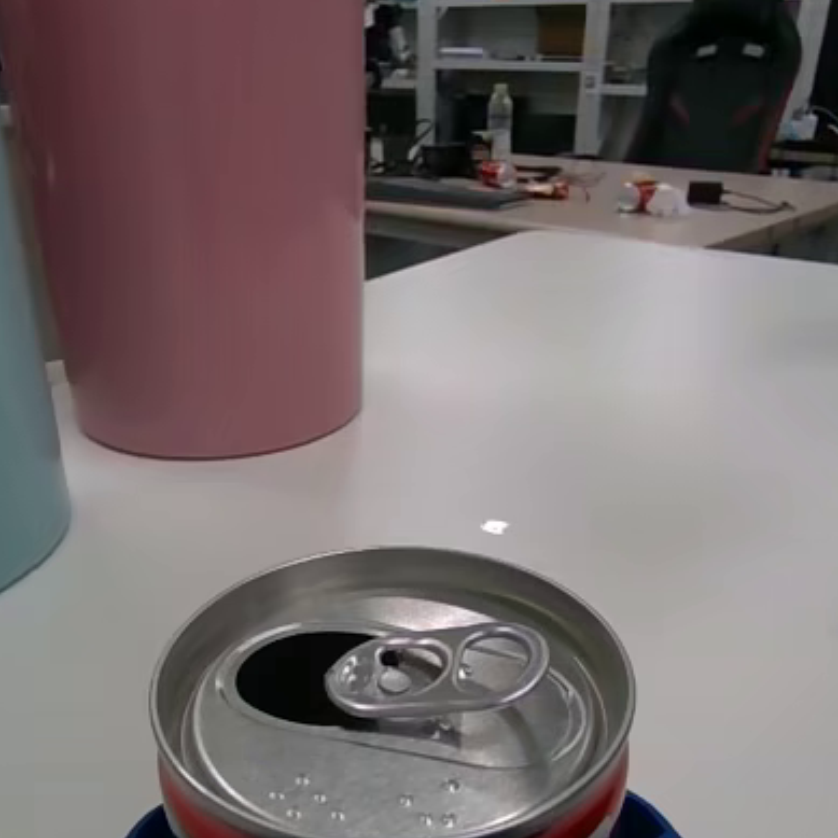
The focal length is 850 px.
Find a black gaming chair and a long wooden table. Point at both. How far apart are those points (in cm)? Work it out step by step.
Black gaming chair: at (724, 70), depth ≈ 280.8 cm
Long wooden table: at (610, 218), depth ≈ 156.0 cm
Difference across the image ≈ 117.5 cm
Depth difference = 280.8 − 156.0 = 124.8 cm
Total distance = √(difference across the image² + depth difference²) = √(117.5² + 124.8²) = 171.4 cm
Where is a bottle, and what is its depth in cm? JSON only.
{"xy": [505, 119], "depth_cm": 230.0}
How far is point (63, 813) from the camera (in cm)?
20.7
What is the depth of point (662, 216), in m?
1.587
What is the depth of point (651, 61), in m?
2.917
